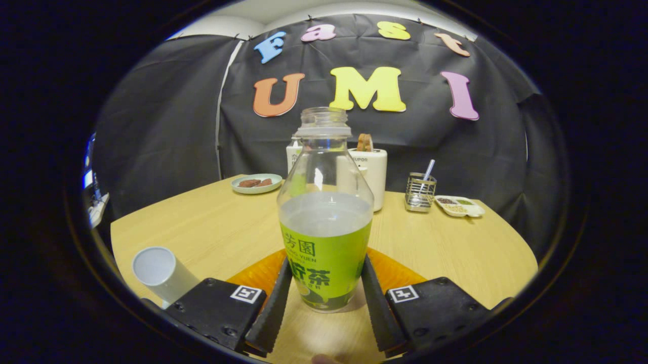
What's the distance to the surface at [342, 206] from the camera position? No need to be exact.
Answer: 9 centimeters.
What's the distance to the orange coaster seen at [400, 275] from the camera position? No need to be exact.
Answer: 9 centimeters.
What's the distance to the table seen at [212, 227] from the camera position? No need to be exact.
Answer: 27 centimeters.
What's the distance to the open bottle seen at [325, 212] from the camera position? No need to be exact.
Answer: 9 centimeters.
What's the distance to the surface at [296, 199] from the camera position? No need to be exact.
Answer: 9 centimeters.
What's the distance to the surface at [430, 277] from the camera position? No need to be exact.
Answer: 16 centimeters.
